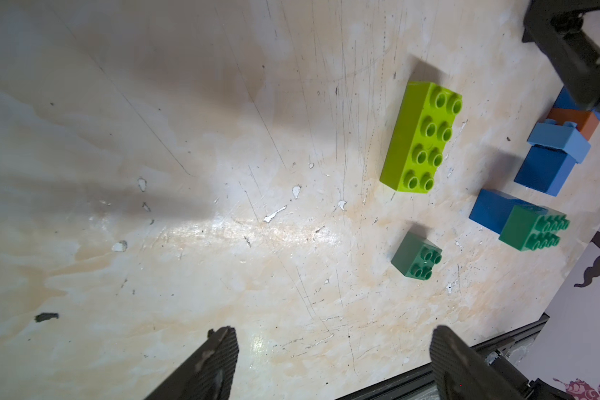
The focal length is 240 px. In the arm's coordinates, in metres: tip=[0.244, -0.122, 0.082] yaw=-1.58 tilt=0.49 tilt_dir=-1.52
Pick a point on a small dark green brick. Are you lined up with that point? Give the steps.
Small dark green brick: at (417, 255)
Spot straight below the gripper: (277, 245)
Gap right in the image ≈ 0.110 m
Gap up in the image ≈ -0.034 m
Image right, in the arm's axes = (cos(yaw), sin(yaw)) = (cos(-1.58), sin(-1.58)) = (-0.009, -1.000)
Image up, in the arm's axes = (-sin(yaw), cos(yaw)) = (1.000, -0.009)
Move = gap right * image right + gap up * image up = 0.110 * (-0.009, -1.000) + (-0.034) * (1.000, -0.009) = (-0.035, -0.110) m
New position = tip + move = (0.244, -0.122) + (-0.035, -0.110) = (0.209, -0.232) m
Distance to move = sqrt((-0.035)^2 + (-0.110)^2) = 0.115 m
Lined up (within 0.02 m)? 0.115 >= 0.02, so no
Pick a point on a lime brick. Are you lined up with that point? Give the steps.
Lime brick: at (431, 106)
Spot straight below the gripper: (277, 245)
Gap right in the image ≈ 0.094 m
Gap up in the image ≈ 0.075 m
Image right, in the arm's axes = (cos(yaw), sin(yaw)) = (cos(-1.58), sin(-1.58)) = (-0.009, -1.000)
Image up, in the arm's axes = (-sin(yaw), cos(yaw)) = (1.000, -0.009)
Move = gap right * image right + gap up * image up = 0.094 * (-0.009, -1.000) + 0.075 * (1.000, -0.009) = (0.074, -0.095) m
New position = tip + move = (0.244, -0.122) + (0.074, -0.095) = (0.318, -0.217) m
Distance to move = sqrt(0.074^2 + (-0.095)^2) = 0.120 m
Lined up (within 0.02 m)? 0.120 >= 0.02, so no
